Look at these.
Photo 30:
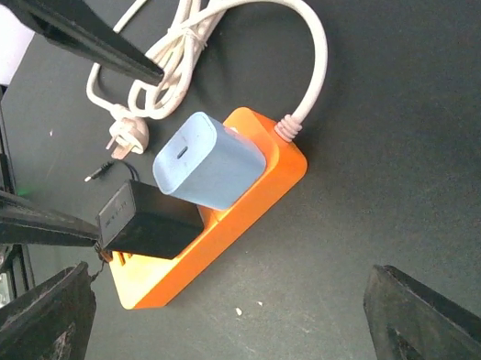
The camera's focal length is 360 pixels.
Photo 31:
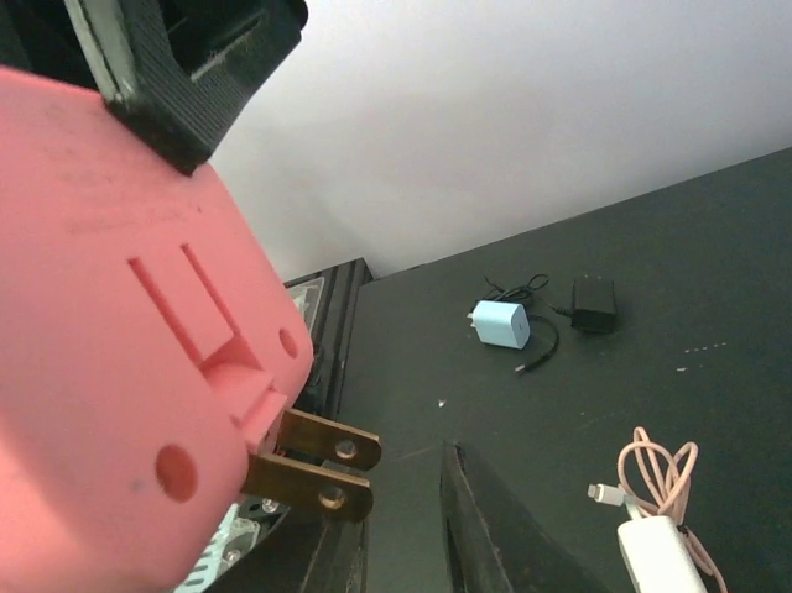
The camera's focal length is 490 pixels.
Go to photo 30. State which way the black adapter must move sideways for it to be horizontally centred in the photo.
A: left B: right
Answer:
B
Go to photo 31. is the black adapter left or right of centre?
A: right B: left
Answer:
A
